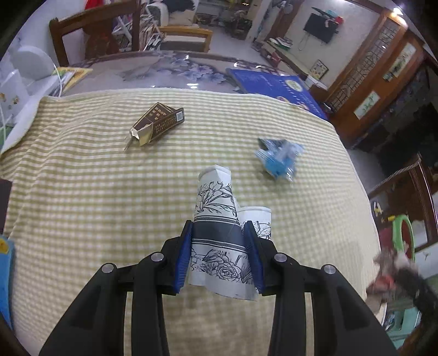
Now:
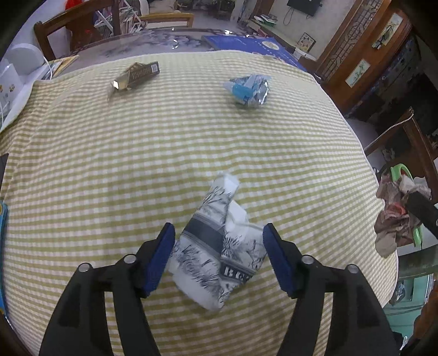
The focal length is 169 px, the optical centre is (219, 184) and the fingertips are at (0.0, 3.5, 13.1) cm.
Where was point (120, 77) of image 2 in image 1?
[142, 128]
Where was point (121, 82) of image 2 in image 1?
[143, 136]
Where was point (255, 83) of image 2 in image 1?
[288, 156]
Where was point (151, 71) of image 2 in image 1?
[176, 120]
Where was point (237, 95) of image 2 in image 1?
[269, 168]
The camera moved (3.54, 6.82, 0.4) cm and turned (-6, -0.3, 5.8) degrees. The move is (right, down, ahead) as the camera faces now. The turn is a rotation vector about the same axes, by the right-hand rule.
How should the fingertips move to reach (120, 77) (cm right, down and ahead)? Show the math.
Match in image 1: (142, 128)
Lens distortion: too large to triangulate
Depth by eye ≈ 15.4 cm
Right of the camera ≈ -12.6 cm
Down from the camera ≈ -13.7 cm
From the fingertips = (right, down, depth) - fingertips = (-12.6, -13.7, 15.4) - (0.0, 3.5, 13.1) = (-12.6, -17.2, 2.3) cm
Would closing now pinch that exact spot? no
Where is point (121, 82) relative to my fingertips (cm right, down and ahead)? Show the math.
Match in image 1: (143, 136)
Lens distortion: too large to triangulate
Depth by eye ≈ 15.9 cm
Right of the camera ≈ -12.5 cm
Down from the camera ≈ -13.1 cm
From the fingertips = (right, down, depth) - fingertips = (-12.5, -13.1, 15.9) - (0.0, 3.5, 13.1) = (-12.5, -16.6, 2.8) cm
Would closing now pinch that exact spot? no
